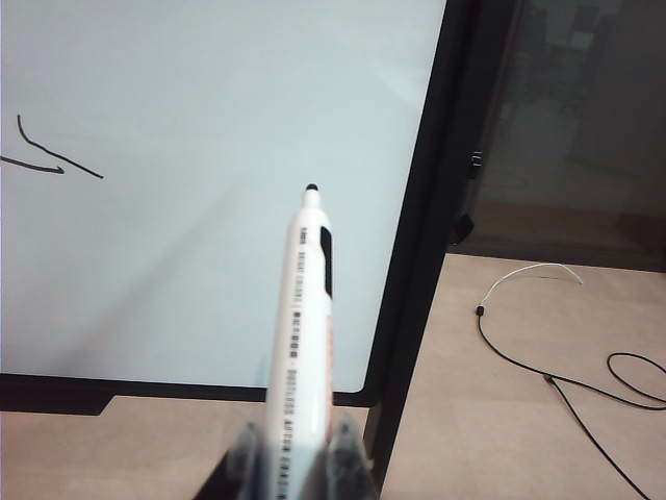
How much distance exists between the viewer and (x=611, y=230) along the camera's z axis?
233.8cm

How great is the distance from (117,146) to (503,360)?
1.617 m

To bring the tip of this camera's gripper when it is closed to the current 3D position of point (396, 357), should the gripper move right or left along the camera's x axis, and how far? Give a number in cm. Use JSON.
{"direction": "right", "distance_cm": 5.8}

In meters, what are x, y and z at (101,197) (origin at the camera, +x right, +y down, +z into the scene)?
(-0.169, -0.036, 0.338)

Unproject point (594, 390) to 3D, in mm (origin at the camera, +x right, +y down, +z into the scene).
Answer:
(861, 477, 1602)

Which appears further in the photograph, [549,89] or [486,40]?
[549,89]

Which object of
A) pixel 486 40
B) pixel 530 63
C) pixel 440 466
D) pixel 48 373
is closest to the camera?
pixel 486 40

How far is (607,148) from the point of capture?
213.5cm

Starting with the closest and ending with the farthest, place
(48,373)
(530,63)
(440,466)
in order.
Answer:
(48,373)
(440,466)
(530,63)

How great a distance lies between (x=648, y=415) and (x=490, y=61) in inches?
65.31

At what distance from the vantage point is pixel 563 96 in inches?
79.32

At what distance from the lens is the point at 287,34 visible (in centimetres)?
29.0

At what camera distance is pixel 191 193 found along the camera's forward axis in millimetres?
338

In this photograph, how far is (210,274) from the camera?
1.219ft

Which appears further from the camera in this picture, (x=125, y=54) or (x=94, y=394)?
(x=94, y=394)

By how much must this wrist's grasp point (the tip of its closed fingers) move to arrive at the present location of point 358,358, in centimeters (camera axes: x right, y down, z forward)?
(2.6, 6.0, 32.2)

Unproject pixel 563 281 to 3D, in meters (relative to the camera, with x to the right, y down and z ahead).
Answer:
(1.077, 0.160, 2.279)

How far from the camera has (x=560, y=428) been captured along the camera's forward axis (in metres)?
1.424

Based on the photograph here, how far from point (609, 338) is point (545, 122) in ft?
3.079

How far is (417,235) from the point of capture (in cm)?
34.7

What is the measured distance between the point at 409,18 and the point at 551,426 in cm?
145.1

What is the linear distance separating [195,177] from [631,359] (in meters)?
1.938

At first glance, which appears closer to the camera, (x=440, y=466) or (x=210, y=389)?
(x=210, y=389)

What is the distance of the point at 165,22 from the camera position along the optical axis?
0.933 ft

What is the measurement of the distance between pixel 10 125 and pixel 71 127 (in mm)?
39

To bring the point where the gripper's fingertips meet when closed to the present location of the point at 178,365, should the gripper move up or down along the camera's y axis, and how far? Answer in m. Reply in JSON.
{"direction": "down", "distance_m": 0.065}

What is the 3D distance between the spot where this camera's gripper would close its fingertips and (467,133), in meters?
0.256
